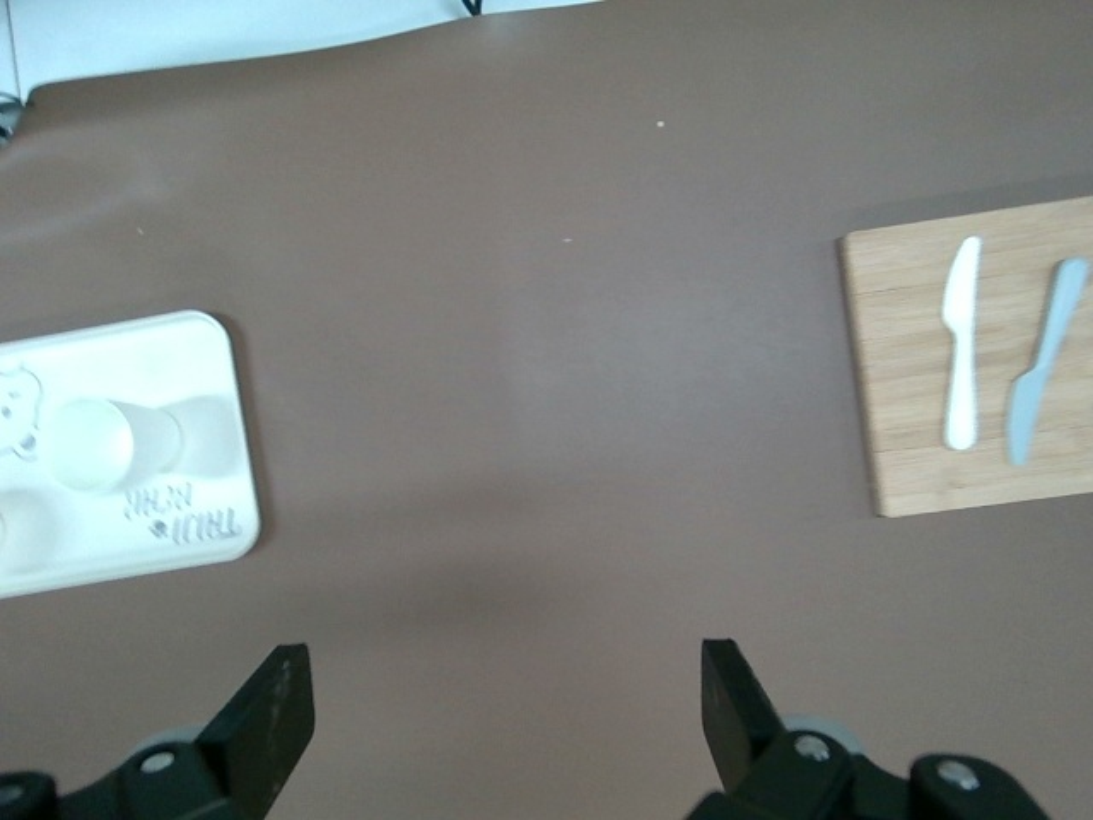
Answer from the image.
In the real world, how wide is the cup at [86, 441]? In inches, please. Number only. 2.7
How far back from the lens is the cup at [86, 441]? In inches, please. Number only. 20.2
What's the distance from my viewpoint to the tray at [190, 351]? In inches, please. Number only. 22.9
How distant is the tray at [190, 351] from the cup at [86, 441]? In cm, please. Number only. 11.3
